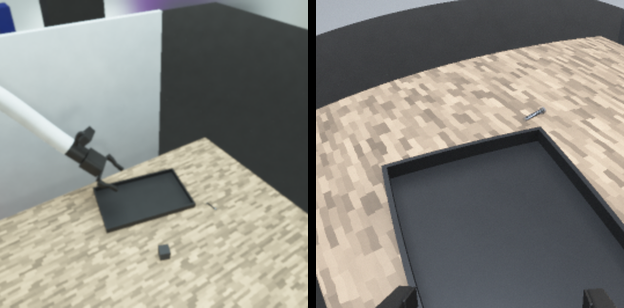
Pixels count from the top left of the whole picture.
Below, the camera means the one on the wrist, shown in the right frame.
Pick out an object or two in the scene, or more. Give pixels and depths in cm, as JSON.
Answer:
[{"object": "bolt", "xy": [535, 113], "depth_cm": 41.1}, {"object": "tray", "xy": [523, 244], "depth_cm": 25.6}]

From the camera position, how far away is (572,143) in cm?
36.9

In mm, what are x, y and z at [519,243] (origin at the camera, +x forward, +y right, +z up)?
(257, 40, -74)

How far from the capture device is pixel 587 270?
0.23 m

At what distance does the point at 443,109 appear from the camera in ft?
1.46

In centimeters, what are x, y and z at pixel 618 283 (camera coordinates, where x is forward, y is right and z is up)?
(21.8, 11.5, -9.9)

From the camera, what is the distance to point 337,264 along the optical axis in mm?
256

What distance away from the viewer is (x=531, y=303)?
213 mm

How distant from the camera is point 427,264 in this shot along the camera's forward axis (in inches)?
9.75

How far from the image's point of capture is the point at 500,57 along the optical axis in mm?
594

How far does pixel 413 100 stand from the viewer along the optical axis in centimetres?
47.4
